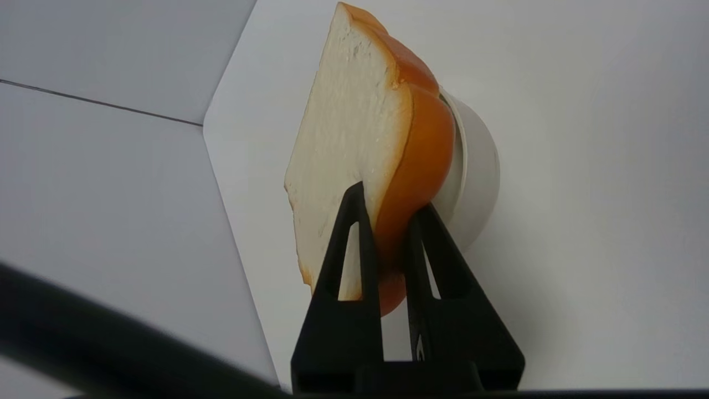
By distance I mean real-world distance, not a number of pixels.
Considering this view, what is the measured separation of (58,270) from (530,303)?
36.3cm

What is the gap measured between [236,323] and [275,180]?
6.02 inches

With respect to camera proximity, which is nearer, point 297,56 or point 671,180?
point 671,180

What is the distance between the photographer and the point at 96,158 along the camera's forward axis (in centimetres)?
39.7

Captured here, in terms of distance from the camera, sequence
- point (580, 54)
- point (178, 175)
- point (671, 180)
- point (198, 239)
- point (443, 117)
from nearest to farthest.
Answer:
point (443, 117), point (671, 180), point (580, 54), point (198, 239), point (178, 175)

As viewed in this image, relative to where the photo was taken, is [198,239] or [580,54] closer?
[580,54]

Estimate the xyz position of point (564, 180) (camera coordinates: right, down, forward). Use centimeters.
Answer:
(10.9, -0.8, 18.2)

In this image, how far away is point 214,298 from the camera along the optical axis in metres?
0.370

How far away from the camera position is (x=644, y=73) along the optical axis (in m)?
0.161

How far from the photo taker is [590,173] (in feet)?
0.570

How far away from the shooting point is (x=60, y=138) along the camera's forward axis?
387 millimetres

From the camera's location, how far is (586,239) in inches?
6.82

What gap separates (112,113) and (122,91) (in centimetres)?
3.1

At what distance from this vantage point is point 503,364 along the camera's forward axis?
0.214 feet

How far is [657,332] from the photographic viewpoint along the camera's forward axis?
15.2 cm

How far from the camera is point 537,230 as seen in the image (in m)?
0.190

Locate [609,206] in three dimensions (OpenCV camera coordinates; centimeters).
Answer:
(12.2, 0.5, 16.7)

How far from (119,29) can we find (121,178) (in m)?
0.173

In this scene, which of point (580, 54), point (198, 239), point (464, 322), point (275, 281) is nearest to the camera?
point (464, 322)

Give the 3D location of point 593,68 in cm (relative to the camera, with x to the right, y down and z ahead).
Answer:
(12.1, -6.4, 17.6)

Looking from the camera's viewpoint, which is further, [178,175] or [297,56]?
[178,175]

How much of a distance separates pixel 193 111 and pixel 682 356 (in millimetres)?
560

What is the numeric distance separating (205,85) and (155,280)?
28.6cm
